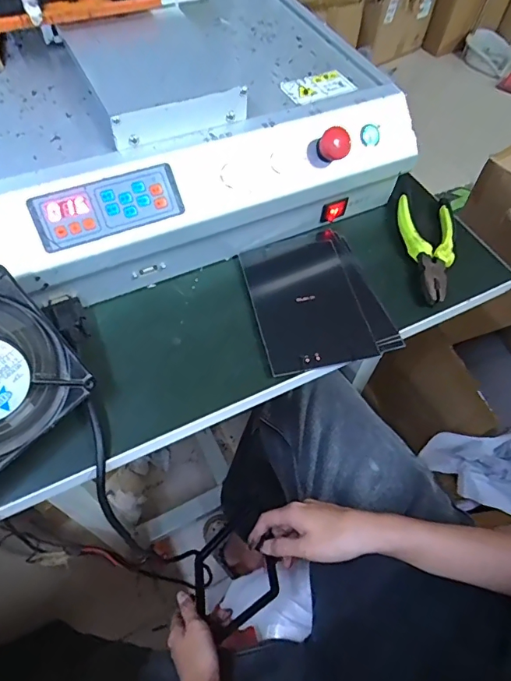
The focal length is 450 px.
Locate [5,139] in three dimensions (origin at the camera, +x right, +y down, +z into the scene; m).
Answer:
(-0.208, -0.167, 0.376)

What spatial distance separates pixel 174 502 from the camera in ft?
3.565

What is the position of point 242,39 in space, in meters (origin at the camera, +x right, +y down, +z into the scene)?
(-0.014, -0.329, 0.495)

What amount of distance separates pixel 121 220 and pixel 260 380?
0.585ft

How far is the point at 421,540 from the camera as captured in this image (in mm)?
411

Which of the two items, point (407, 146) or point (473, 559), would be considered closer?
point (473, 559)

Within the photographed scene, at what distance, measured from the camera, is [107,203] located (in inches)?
14.42

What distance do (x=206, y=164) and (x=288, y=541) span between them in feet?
1.227

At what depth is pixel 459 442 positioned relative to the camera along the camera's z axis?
65.4 cm

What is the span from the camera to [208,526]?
3.294ft

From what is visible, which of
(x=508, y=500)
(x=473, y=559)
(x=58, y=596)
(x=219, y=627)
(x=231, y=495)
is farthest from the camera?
(x=58, y=596)

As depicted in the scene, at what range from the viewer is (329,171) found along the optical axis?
1.388ft

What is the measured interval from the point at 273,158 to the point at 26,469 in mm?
336

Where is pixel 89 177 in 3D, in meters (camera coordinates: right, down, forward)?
(-0.133, -0.131, 0.363)

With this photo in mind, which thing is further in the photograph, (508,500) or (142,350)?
(508,500)

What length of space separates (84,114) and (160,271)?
0.495 feet

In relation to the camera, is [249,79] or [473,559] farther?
[249,79]

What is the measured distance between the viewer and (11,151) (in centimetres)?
37.0

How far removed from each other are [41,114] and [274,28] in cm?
28.3

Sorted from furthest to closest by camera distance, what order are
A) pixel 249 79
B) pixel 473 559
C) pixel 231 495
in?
pixel 231 495 > pixel 249 79 > pixel 473 559

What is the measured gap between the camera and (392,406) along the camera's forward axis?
0.891m

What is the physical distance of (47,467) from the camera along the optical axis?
1.172 feet

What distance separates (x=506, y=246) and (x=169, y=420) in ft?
2.316
